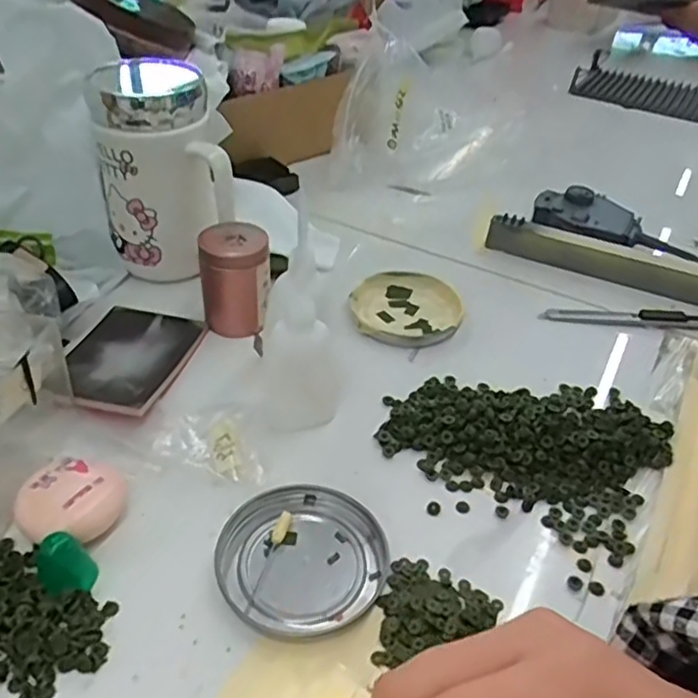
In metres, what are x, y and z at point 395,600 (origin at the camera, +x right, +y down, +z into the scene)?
(0.021, 0.115, 0.309)

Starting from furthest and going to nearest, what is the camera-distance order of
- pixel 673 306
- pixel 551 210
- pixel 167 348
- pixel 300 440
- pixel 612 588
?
pixel 551 210
pixel 673 306
pixel 167 348
pixel 300 440
pixel 612 588

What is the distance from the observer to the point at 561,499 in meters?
0.363

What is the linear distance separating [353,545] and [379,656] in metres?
0.056

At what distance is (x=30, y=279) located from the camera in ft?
1.288

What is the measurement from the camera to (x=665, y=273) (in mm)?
509

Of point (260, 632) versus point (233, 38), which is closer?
point (260, 632)

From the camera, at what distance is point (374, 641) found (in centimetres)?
29.6

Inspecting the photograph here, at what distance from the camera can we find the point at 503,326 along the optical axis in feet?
1.836

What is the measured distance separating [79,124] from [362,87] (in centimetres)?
27.0

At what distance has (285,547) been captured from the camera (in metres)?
0.330

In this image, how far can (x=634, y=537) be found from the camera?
0.342 meters

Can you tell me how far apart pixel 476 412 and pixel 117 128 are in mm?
285

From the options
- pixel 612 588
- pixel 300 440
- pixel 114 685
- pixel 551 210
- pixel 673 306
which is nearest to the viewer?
pixel 114 685

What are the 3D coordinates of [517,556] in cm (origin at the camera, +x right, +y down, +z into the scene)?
(8.3, 10.3, 33.5)

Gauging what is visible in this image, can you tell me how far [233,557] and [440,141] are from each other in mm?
481

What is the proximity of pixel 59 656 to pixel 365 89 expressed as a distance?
52.6cm

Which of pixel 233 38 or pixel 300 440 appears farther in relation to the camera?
pixel 233 38

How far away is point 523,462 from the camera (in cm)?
36.9

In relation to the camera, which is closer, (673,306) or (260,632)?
(260,632)

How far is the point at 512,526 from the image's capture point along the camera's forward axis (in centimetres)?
34.9

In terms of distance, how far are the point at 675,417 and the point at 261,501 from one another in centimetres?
26.3

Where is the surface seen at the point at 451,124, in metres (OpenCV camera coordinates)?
(0.102, -0.222, 0.668)
